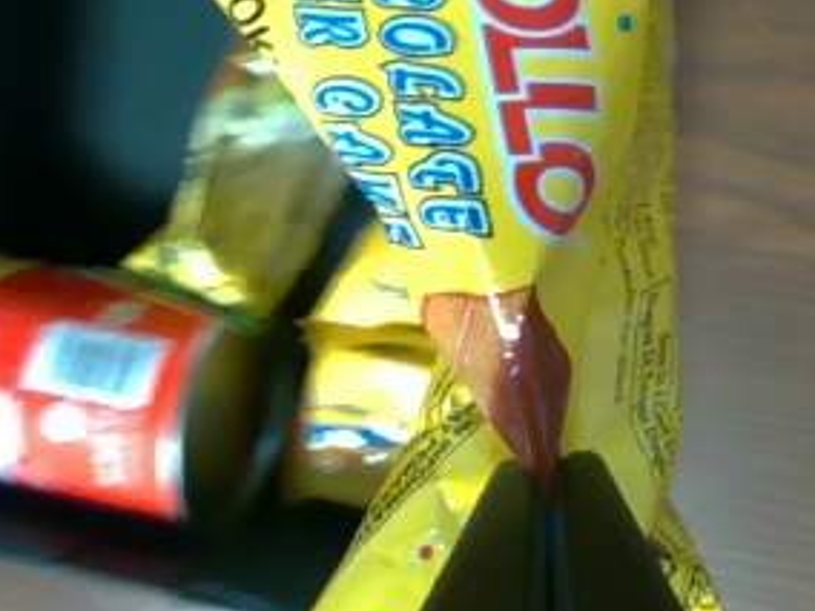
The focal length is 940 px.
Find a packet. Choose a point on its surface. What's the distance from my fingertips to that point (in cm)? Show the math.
Where the fingertips would meet: at (534, 526), depth ≈ 9.5 cm
Packet: at (236, 242), depth ≈ 25.8 cm
Ahead = object depth - fingertip depth = 25.8 - 9.5 = 16.3 cm
Right of the fingertips ≈ -8.3 cm
Down from the fingertips ≈ -1.9 cm
Distance = sqrt(ahead^2 + right^2 + down^2) = sqrt(16.3^2 + (-8.3)^2 + (-1.9)^2) = 18.4 cm
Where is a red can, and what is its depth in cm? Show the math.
Pixel: (58, 380)
Opposite edges: (40, 487), (91, 270)
Size in pixels = sqrt((91 - 40)^2 + (487 - 270)^2) = 223 px
Physical size ≈ 6.2 cm
Depth = focal length * physical size / size in pixels = 940 * 6.2 / 223 = 26.1 cm
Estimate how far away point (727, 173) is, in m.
0.287
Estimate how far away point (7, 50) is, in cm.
30.6
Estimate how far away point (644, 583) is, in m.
0.066
